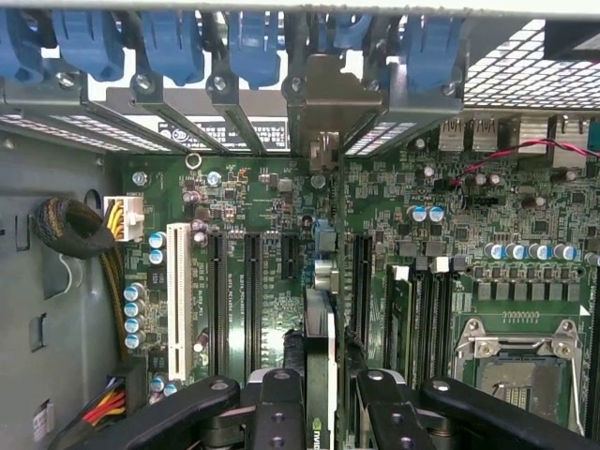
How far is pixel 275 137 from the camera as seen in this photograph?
0.525 ft

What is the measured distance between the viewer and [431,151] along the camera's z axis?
0.671 feet

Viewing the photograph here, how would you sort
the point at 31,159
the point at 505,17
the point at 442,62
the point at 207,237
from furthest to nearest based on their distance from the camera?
1. the point at 207,237
2. the point at 31,159
3. the point at 442,62
4. the point at 505,17

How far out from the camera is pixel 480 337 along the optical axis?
213mm

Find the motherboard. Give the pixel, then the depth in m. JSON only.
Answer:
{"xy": [253, 215], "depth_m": 0.209}

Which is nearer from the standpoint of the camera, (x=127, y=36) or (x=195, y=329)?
(x=127, y=36)

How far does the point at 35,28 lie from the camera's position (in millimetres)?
90

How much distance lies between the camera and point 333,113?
0.362ft

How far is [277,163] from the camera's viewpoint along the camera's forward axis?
20.7 centimetres

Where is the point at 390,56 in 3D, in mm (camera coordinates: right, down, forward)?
(24, -46, 97)

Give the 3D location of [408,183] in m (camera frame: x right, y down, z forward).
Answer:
(0.062, -0.026, 0.208)

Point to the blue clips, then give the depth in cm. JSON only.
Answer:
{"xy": [253, 43], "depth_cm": 8.3}

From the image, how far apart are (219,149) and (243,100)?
0.095 m

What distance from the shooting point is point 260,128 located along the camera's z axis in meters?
0.139

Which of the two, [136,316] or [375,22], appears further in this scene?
[136,316]

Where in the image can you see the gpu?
(319, 329)

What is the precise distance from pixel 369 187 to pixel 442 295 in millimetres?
75

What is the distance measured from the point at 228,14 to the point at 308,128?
5.9 cm

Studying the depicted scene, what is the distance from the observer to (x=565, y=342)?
0.215 m

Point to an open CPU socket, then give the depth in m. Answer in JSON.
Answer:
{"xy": [516, 362], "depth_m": 0.215}

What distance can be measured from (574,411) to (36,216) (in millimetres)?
302
